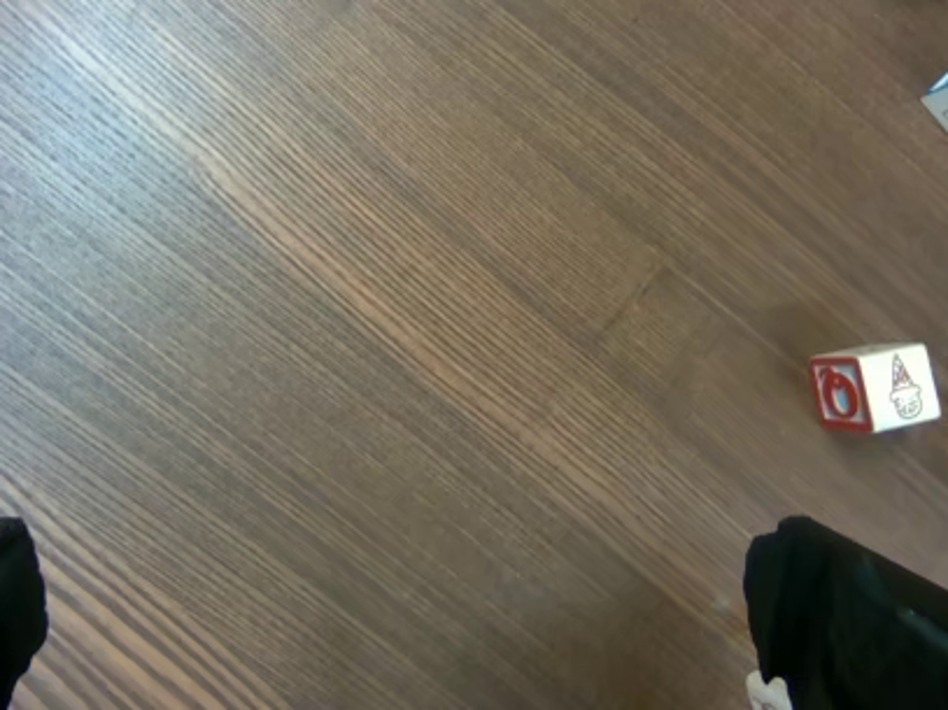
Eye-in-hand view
Prompt: Compute the distance along the gripper's forward axis from the finger tips to the cube at 867,380. In m, please.
Response: 0.171

Prompt: Compute the lateral displacement of the cube at 867,380 from the center of the fingertips. In m, please.
Response: right 0.174

